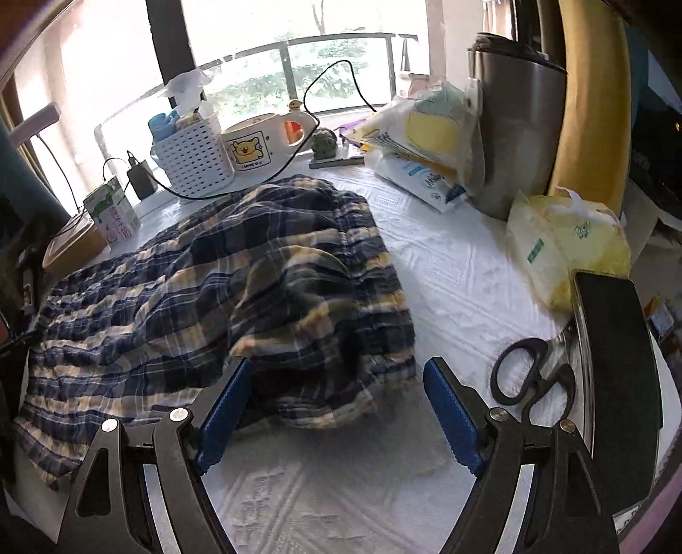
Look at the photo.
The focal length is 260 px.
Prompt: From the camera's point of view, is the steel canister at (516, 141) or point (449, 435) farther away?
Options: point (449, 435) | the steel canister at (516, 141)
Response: the steel canister at (516, 141)

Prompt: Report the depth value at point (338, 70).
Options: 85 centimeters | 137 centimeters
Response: 137 centimeters

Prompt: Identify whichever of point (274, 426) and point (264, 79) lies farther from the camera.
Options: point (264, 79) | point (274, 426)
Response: point (264, 79)

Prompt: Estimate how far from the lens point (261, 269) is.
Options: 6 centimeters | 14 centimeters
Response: 14 centimeters

